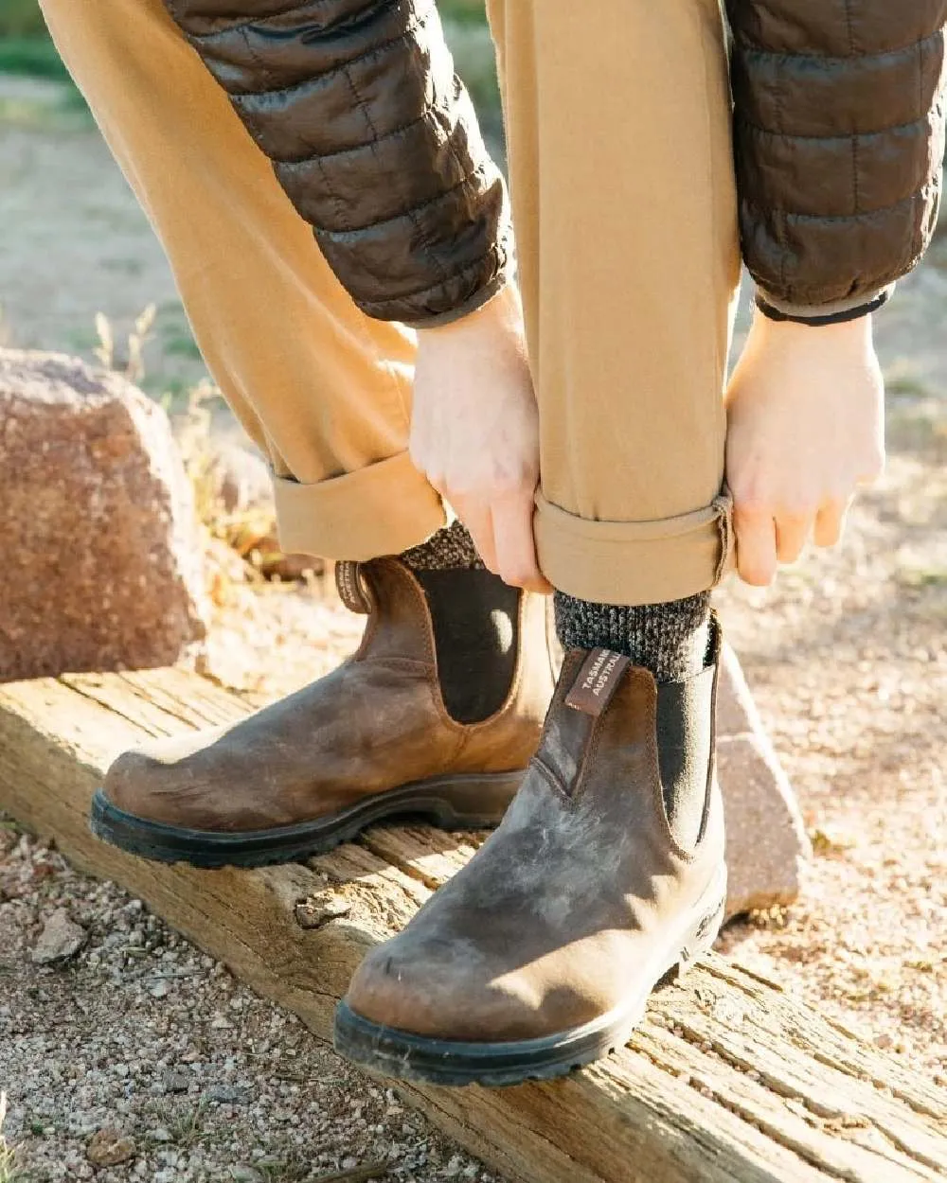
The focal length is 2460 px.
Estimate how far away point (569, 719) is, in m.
1.530
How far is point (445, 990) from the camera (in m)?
1.429
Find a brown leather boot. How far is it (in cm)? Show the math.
Position in the image: (562, 895)
Edge pixels: (424, 1080), (719, 629)
Apparent span = sqrt((719 - 424)^2 + (1080 - 629)^2) = 539 px
Actual span: about 32.7 cm
Distance = focal length * actual span / apparent span = 2460 * 32.7 / 539 = 149.2 cm
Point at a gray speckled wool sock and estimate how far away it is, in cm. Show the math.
Position in the image: (640, 632)
Edge pixels: (555, 619), (708, 643)
Apparent span = sqrt((708 - 555)^2 + (643 - 619)^2) = 155 px
Actual span: about 9.6 cm
Distance = focal length * actual span / apparent span = 2460 * 9.6 / 155 = 152.4 cm
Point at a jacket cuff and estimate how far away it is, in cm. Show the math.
Position in the image: (823, 310)
Edge pixels: (760, 310), (886, 302)
Apparent span = sqrt((886 - 760)^2 + (310 - 302)^2) = 126 px
Actual span: about 7.4 cm
Distance = focal length * actual span / apparent span = 2460 * 7.4 / 126 = 144.5 cm
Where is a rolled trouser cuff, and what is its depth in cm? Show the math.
Position in the image: (635, 554)
Edge pixels: (539, 556), (730, 552)
Apparent span = sqrt((730 - 539)^2 + (556 - 552)^2) = 191 px
Actual span: about 11.3 cm
Distance = focal length * actual span / apparent span = 2460 * 11.3 / 191 = 145.5 cm
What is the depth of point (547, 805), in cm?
153.2
